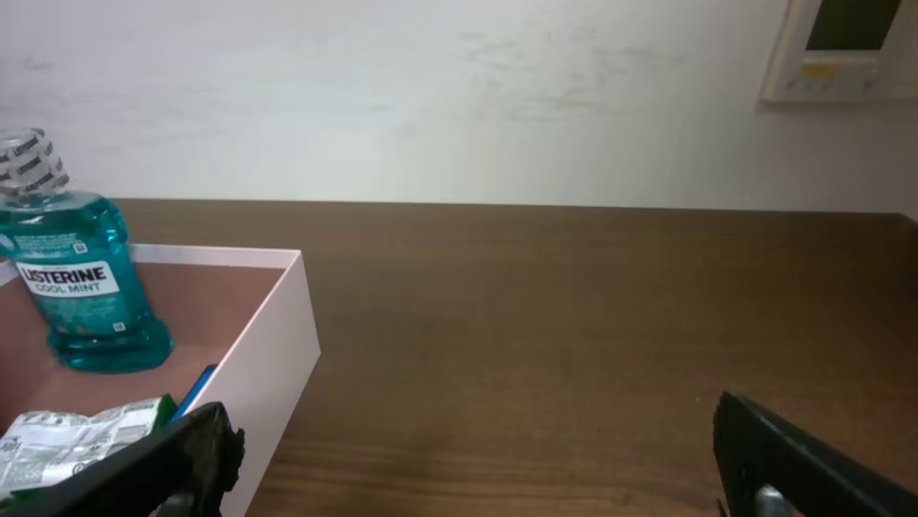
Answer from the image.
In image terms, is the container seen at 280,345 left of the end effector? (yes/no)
Yes
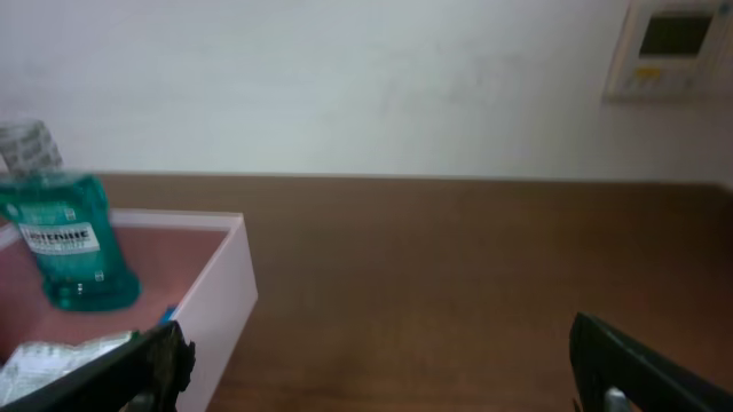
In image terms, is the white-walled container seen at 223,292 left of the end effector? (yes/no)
Yes
